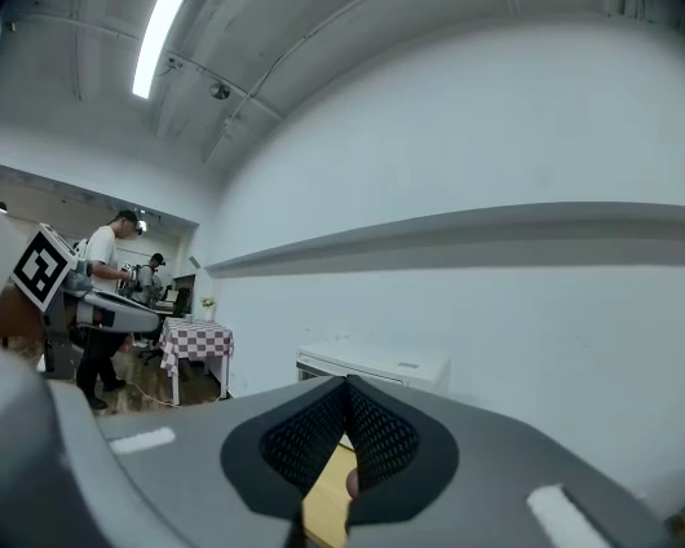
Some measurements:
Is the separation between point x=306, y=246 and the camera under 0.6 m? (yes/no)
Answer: No.
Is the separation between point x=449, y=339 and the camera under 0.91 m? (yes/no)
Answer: Yes.
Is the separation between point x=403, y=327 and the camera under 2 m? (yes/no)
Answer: Yes.
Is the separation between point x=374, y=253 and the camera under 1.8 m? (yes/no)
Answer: Yes.
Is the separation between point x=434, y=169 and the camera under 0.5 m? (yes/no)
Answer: No.
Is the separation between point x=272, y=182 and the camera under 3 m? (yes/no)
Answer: Yes.
